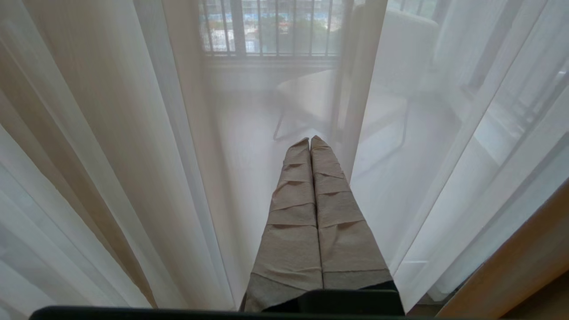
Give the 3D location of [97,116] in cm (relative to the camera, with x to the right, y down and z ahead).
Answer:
(-26.6, -6.4, 39.9)

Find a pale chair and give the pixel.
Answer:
(311,92)

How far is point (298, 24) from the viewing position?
0.363 metres

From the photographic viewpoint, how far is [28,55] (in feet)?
1.105

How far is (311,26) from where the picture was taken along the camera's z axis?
36.4 cm

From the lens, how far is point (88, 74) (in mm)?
363

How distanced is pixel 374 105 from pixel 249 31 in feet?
0.703

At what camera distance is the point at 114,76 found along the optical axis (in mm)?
369

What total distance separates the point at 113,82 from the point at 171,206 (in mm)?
250

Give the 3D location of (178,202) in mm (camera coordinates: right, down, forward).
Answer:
(-200, 74, 530)

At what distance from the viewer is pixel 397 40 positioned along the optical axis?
0.387 m

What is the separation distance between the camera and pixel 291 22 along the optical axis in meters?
0.363

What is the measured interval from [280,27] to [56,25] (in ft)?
0.856

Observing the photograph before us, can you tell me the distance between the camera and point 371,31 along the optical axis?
1.225 ft
